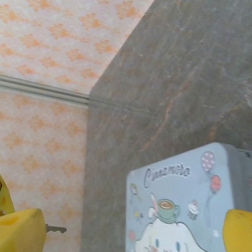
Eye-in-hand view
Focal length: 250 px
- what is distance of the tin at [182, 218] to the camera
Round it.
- The tin at [182, 218] sits about 22 cm away.
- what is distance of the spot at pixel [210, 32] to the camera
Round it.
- The spot at pixel [210, 32] sits about 35 cm away.
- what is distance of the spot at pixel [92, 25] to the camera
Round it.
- The spot at pixel [92, 25] sits about 62 cm away.
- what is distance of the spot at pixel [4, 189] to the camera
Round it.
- The spot at pixel [4, 189] sits about 17 cm away.
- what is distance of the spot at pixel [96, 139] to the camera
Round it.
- The spot at pixel [96, 139] sits about 73 cm away.
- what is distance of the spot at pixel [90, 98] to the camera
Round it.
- The spot at pixel [90, 98] sits about 86 cm away.
